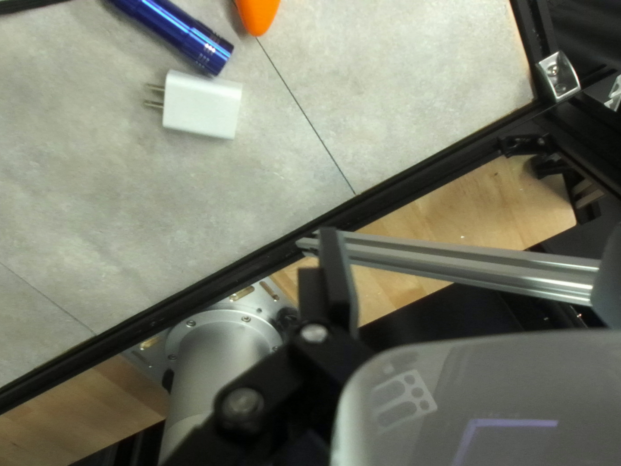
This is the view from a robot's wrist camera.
Input: is the spot at pixel x=541, y=388 more distant from the lens than the spot at pixel x=4, y=154
Options: Yes | No
Output: No
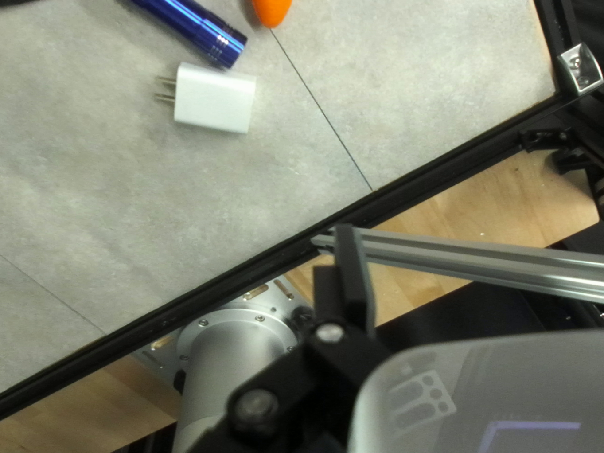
Input: is the spot at pixel x=196, y=310 more distant from the lens than the spot at pixel x=372, y=396
Options: Yes | No
Output: Yes
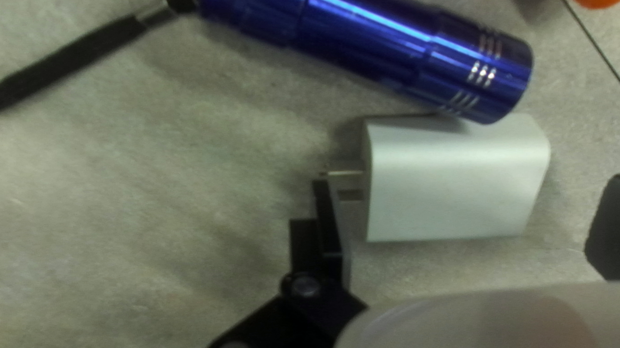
Input: is the spot at pixel x=595, y=313 more distant from the lens than the spot at pixel x=336, y=51
Options: Yes | No
Output: No
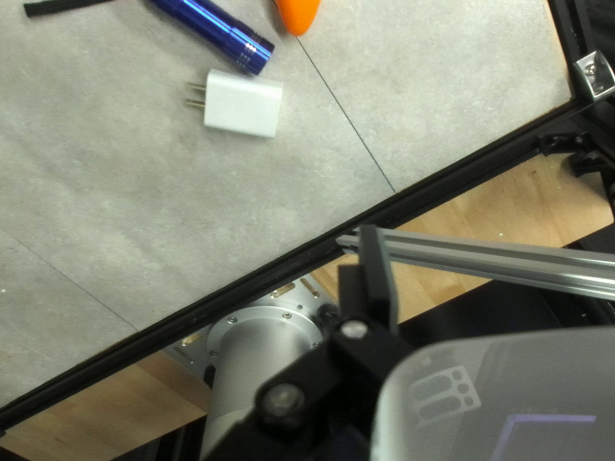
Input: is the spot at pixel x=362, y=354 more distant from the lens than the spot at pixel x=305, y=202
Options: Yes | No
Output: No
